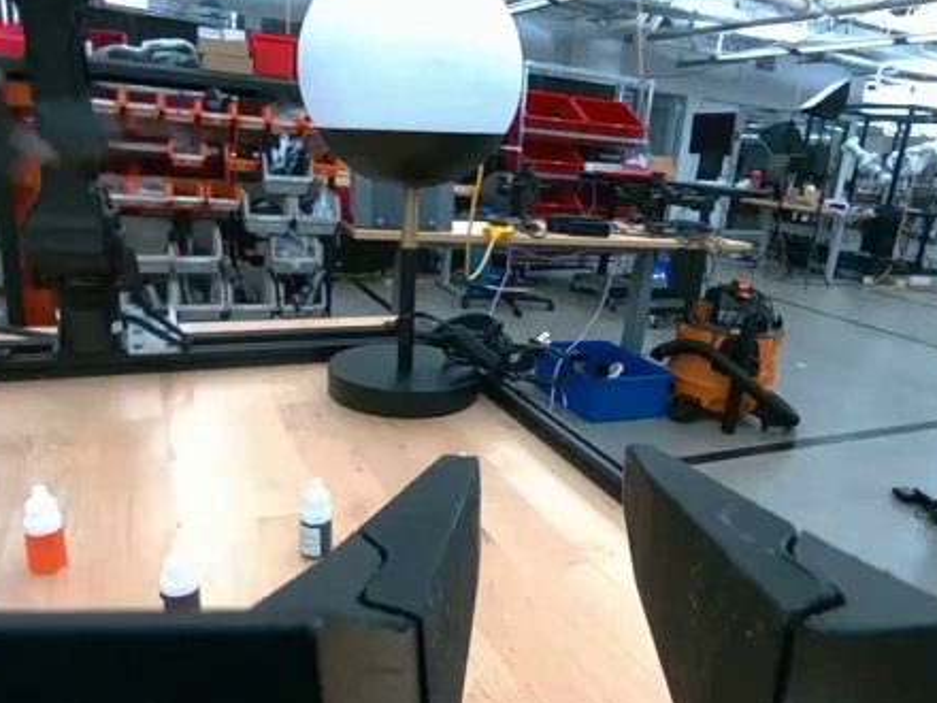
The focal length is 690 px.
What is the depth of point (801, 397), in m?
3.29
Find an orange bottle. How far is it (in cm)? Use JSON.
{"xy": [45, 533], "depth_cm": 38.2}
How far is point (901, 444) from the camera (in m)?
2.90
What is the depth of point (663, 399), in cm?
292.0
